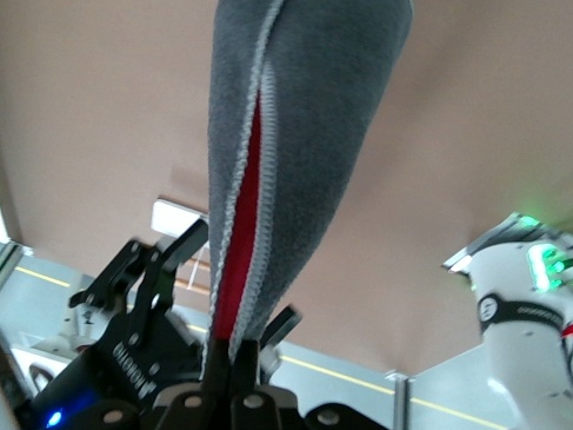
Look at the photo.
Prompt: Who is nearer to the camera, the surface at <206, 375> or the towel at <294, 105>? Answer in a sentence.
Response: It looks like the surface at <206, 375> is nearer.

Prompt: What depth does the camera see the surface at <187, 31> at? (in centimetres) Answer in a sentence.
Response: I'd say 59.1 cm.

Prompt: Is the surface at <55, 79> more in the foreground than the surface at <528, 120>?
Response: No.

